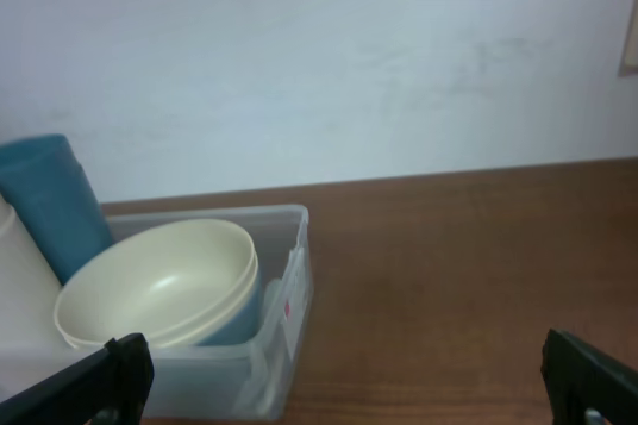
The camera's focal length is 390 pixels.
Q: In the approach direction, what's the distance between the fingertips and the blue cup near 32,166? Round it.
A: ~23 cm.
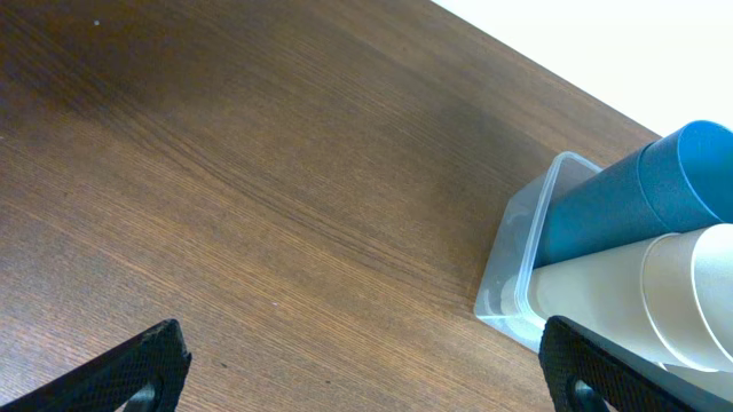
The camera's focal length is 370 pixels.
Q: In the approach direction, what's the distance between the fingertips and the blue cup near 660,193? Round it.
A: ~17 cm.
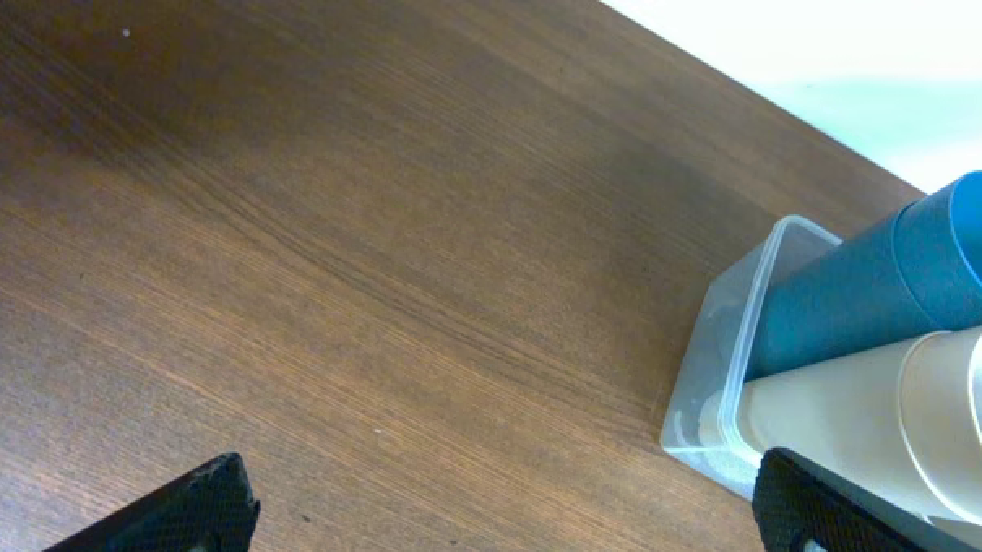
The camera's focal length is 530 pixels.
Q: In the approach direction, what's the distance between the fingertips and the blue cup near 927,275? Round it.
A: ~17 cm.
